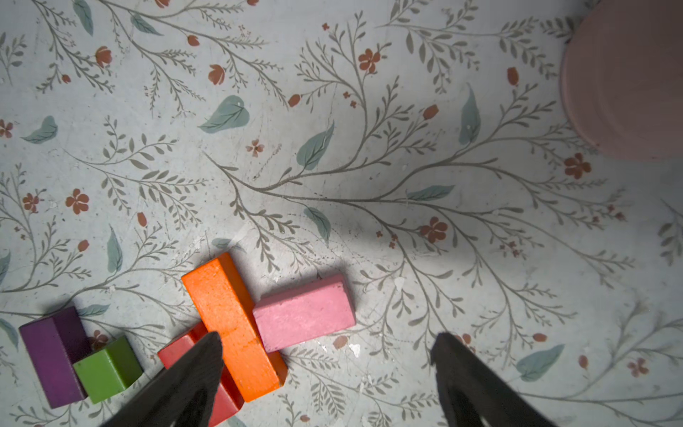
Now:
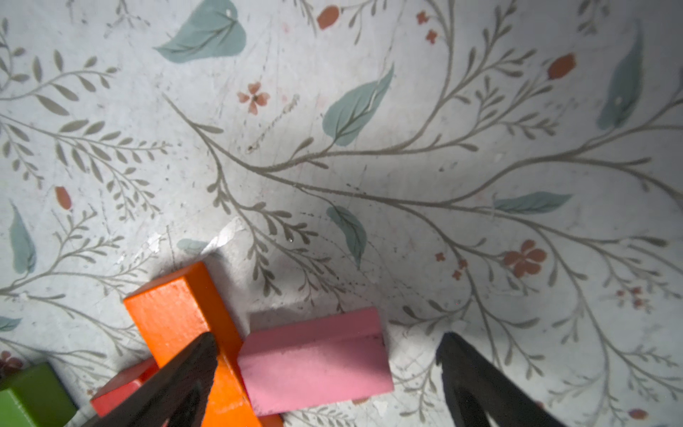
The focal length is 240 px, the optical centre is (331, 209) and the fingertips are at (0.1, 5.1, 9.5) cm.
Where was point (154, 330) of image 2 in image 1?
[199, 296]
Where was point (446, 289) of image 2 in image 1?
[387, 255]
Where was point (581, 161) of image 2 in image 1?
[455, 164]
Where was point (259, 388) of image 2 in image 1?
[267, 331]
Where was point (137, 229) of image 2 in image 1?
[186, 234]
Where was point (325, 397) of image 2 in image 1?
[311, 333]
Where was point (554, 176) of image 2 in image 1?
[441, 175]
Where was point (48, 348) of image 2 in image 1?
[125, 325]
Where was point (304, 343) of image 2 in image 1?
[294, 296]
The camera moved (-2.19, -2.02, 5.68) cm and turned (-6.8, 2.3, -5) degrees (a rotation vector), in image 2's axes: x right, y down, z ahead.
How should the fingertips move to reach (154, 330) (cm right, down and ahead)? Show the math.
Match in image 1: (199, 296)
Lens distortion: small
Without the rotation = (199, 296) rotated by (6.8, -2.3, 5) degrees = (185, 255)
Parallax in y = 255 - 330 = -75 px
Pixels from centre = 255 - 209 = 46 px
Depth = (focal length * move down - pixels from centre * move ahead) / parallax = (240 * (-2.02) - 46 * 5.68) / (-75) = (-484.8 - 261.28) / (-75) = -746.08 / (-75) = 9.9 cm
Right of the camera ≈ -7.4 cm
Down from the camera ≈ 4.7 cm
Offset = (right, down, depth) - fingertips = (-7.4, 4.7, 9.9) - (0.1, 5.1, 9.5) = (-7.5, -0.4, 0.4) cm
Between the fingers? no
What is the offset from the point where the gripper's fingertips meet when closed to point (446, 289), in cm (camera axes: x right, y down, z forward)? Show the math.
Match in image 1: (387, 255)
Lens distortion: small
Without the rotation = (387, 255) rotated by (6.8, -2.3, 5) degrees = (373, 230)
Parallax in x = 373 - 446 = -73 px
Pixels from centre = 373 - 331 = 42 px
Depth = (focal length * move right - pixels from centre * move ahead) / parallax = (240 * (-2.19) - 42 * 5.68) / (-73) = (-525.6 - 238.56) / (-73) = -764.16 / (-73) = 10.5 cm
Right of the camera ≈ 5.0 cm
Down from the camera ≈ 3.3 cm
Offset = (right, down, depth) - fingertips = (5.0, 3.3, 10.5) - (0.1, 5.1, 9.5) = (4.9, -1.8, 1.0) cm
Between the fingers? no
